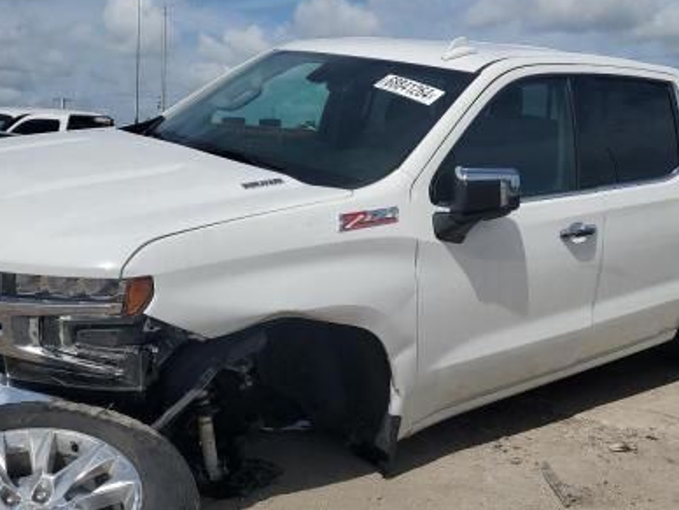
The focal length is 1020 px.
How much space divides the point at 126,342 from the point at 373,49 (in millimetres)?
2213

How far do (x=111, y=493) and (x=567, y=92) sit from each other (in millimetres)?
3006

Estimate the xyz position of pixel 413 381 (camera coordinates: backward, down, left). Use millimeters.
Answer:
(-4116, 514, -304)

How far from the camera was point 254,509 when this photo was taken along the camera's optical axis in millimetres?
4044

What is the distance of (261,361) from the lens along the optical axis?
13.6 ft

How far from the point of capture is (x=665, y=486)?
4524 millimetres

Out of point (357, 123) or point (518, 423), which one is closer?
point (357, 123)

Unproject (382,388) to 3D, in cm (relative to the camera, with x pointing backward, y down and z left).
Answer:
(-410, 54, -17)

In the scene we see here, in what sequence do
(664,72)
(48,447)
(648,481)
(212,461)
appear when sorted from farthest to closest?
(664,72)
(648,481)
(212,461)
(48,447)

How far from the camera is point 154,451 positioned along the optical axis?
326 centimetres

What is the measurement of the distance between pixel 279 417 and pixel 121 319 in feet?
4.15

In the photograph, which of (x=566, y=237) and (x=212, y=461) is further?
(x=566, y=237)

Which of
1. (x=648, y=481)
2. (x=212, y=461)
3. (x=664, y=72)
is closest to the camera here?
(x=212, y=461)

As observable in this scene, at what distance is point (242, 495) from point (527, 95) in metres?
2.20

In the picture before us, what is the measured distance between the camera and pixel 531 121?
4.72 m

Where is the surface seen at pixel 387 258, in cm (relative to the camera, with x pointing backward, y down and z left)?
(-394, 1, -19)

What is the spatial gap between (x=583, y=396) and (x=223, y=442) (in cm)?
263

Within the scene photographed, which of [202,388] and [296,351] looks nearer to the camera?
[202,388]

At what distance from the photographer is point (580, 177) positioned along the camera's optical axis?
192 inches

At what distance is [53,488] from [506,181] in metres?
2.03

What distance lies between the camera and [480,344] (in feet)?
14.4

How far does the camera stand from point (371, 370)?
161 inches

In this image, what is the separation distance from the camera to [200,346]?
11.7 feet
